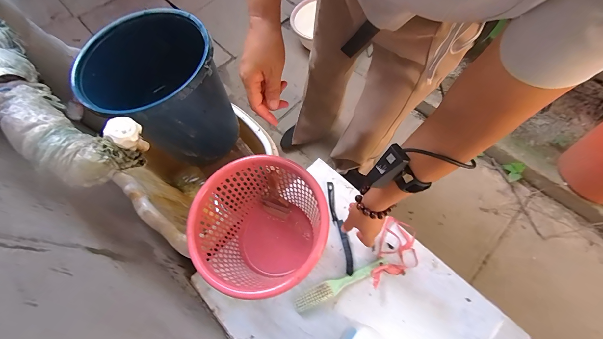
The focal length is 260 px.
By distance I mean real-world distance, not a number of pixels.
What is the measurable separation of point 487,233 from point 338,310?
2.534 ft

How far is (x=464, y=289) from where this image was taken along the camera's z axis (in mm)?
577

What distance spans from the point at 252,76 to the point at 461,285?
2.021 ft

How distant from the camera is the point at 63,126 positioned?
390mm

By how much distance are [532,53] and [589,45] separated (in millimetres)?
31

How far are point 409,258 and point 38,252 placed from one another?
644 millimetres

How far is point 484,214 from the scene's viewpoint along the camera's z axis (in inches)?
41.15

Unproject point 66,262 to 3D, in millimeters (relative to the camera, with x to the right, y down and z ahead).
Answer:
(-298, 118, 331)

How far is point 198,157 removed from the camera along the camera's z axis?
61.8 cm

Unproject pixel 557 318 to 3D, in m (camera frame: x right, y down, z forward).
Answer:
(0.869, 0.505, 0.884)

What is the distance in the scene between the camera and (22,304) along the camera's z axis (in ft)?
0.799

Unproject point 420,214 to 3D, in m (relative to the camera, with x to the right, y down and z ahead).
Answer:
(0.464, 0.174, 1.019)

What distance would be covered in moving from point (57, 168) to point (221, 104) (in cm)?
31.3

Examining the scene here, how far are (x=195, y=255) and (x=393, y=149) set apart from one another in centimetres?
35.2

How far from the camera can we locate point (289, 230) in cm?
64.8

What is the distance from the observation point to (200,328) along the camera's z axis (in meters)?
0.503

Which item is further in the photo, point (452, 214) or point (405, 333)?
point (452, 214)

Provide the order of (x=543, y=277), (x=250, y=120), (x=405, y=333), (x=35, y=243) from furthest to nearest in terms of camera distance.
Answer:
(x=543, y=277), (x=250, y=120), (x=405, y=333), (x=35, y=243)

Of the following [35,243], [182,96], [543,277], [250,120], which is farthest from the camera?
[543,277]

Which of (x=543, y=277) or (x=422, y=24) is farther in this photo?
(x=543, y=277)

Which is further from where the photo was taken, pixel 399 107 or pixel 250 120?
pixel 250 120

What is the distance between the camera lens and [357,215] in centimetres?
50.5

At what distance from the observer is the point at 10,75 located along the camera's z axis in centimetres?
40.2
